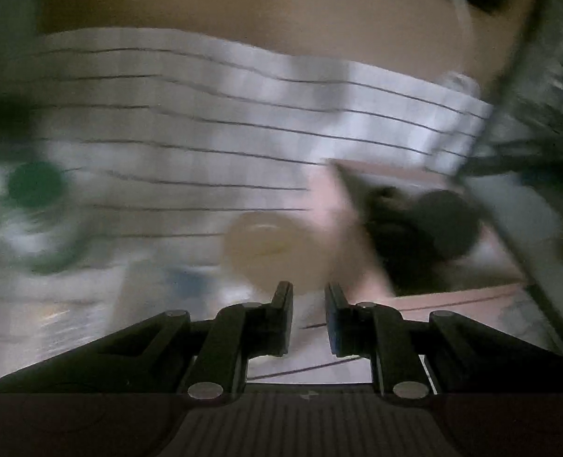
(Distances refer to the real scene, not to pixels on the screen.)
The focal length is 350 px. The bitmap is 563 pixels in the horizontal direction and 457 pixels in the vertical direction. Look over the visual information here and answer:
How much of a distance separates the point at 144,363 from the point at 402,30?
0.453 metres

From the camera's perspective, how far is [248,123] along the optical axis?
1.316ft

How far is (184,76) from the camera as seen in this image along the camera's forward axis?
1.122ft

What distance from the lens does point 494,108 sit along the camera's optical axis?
41.2 cm

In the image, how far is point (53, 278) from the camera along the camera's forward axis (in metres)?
0.261

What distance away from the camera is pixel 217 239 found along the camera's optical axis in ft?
1.156

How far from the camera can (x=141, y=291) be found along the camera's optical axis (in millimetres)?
252

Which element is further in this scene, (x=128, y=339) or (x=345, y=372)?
(x=345, y=372)

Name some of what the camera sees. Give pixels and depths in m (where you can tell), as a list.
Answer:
- box (400, 173): 0.419 m
- green-capped bottle (34, 187): 0.222 m
- pale round lid (269, 247)

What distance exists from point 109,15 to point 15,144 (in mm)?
161

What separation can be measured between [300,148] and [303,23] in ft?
0.528

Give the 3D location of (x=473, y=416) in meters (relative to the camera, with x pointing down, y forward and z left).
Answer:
(0.034, 0.048, -0.033)

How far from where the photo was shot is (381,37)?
37.8 cm

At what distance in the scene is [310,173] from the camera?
457mm

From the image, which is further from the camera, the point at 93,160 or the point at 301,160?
the point at 301,160

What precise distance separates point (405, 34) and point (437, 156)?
0.192 m

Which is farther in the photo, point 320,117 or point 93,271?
point 320,117

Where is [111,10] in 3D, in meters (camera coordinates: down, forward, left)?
(-0.218, 0.276, 0.181)
